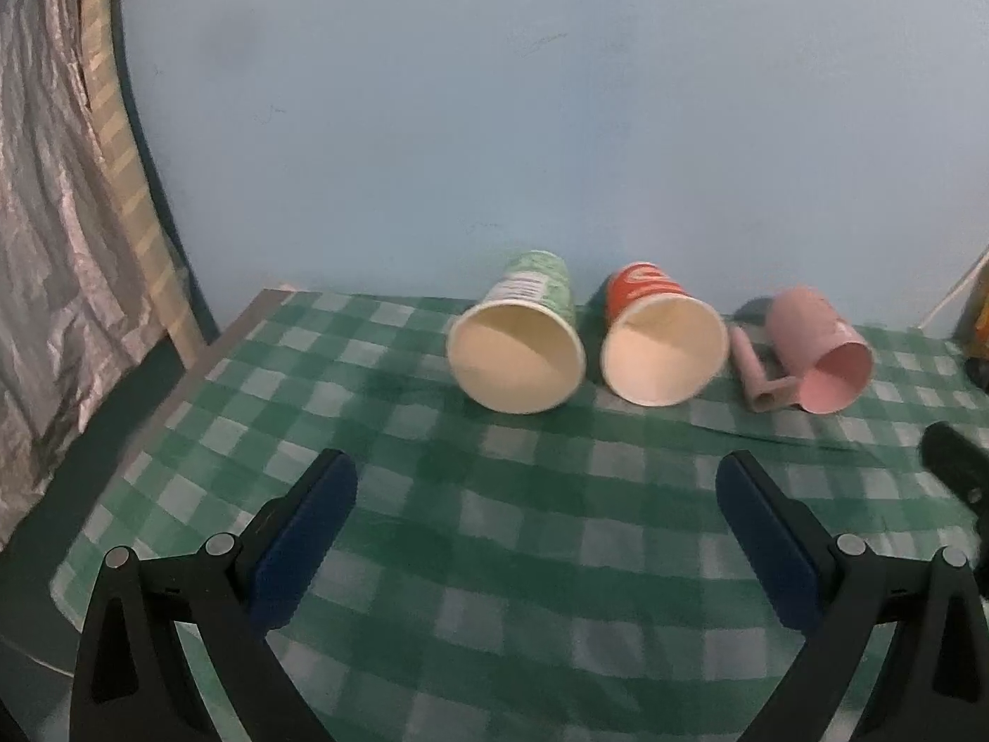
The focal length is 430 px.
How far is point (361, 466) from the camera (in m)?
0.247
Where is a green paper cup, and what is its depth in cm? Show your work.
Position in the image: (515, 351)
Opposite edges: (447, 350), (575, 323)
Span in pixels = sqrt((575 - 447)**2 + (350 - 323)**2) = 131 px
True span ~ 8.5 cm
Depth = focal length * true span / span in pixels = 430 * 8.5 / 131 = 27.9 cm
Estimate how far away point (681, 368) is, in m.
0.318
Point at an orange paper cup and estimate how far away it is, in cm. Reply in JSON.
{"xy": [667, 342], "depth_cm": 34.6}
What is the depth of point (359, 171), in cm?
35.1
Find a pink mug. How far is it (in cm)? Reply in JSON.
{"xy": [839, 367], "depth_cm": 30.7}
